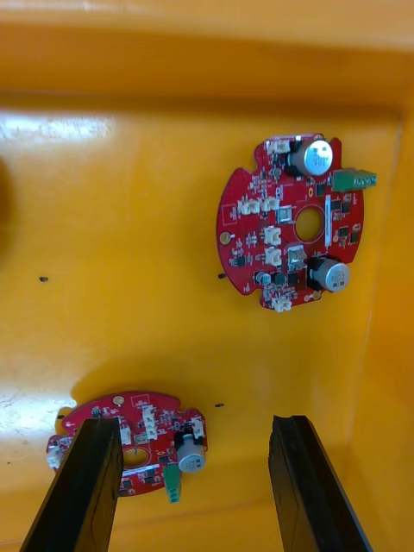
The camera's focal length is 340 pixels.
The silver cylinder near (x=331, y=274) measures 0.017 m across.
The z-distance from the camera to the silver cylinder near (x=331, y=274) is 0.176 m.
